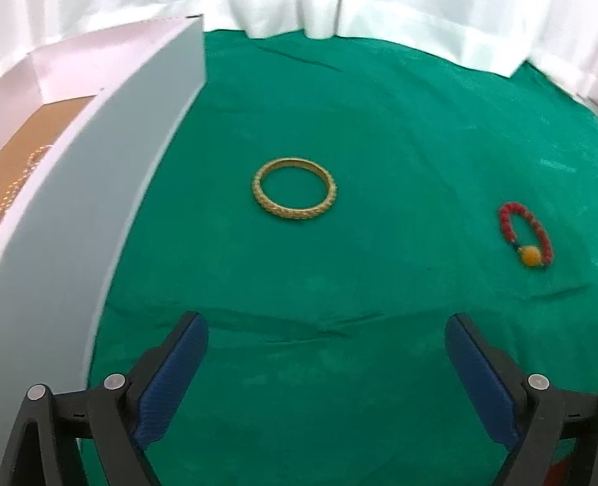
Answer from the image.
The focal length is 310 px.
The z-distance from the camera to point <526, 54> is 0.480 m.
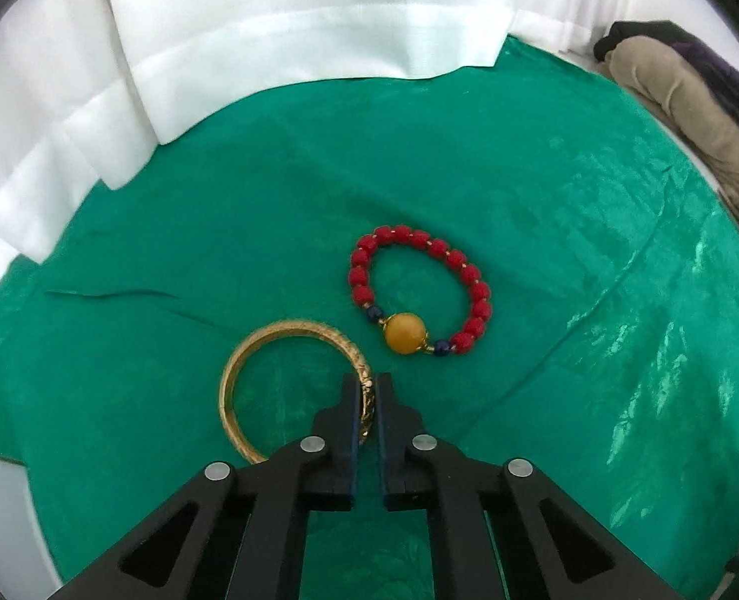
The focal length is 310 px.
The z-distance from the camera to point <513, 463> is 0.067 m.
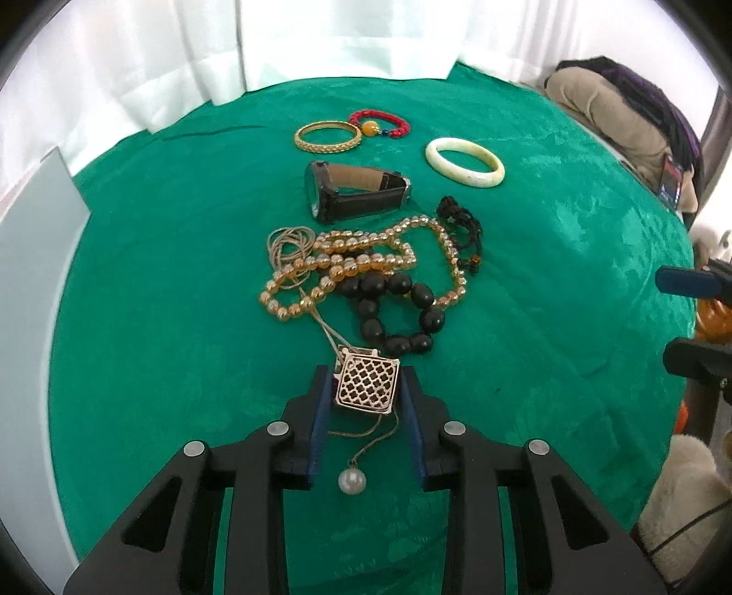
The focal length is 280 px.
The z-distance from the camera to point <567, 360> is 0.131 m.
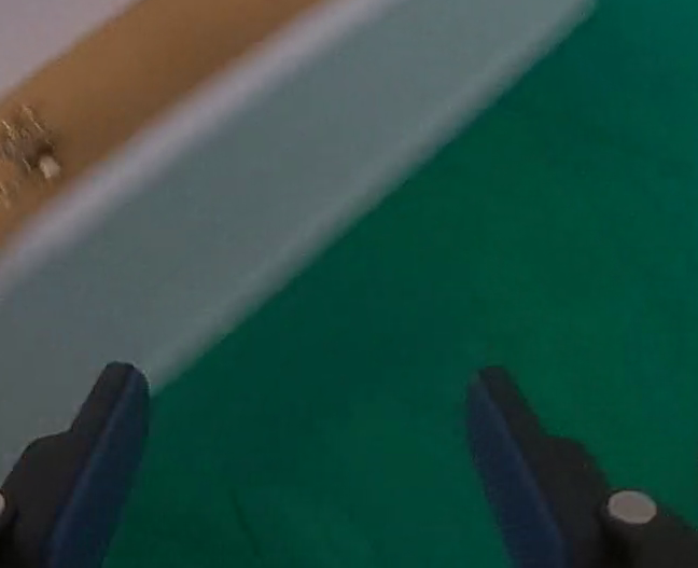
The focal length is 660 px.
The z-distance from the camera to point <558, 92> is 0.338 m.
